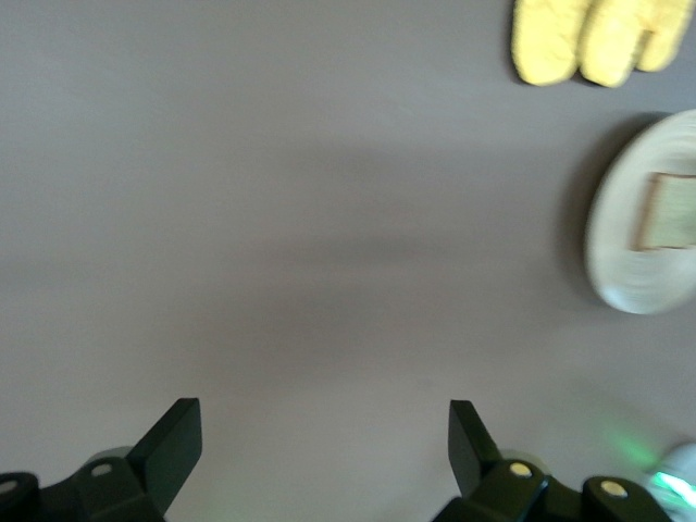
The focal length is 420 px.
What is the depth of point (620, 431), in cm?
80.7
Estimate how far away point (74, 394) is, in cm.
45.7
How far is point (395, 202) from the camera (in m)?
0.507
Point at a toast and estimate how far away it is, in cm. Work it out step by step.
Pixel: (673, 212)
Edges: (664, 173), (664, 247)
Apparent size = 247 - 173 = 74 px
Physical size ≈ 11.8 cm
Depth = focal length × physical size / apparent size = 420 × 11.8 / 74 = 67.0 cm
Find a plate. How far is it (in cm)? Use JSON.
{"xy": [622, 273], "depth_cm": 63.8}
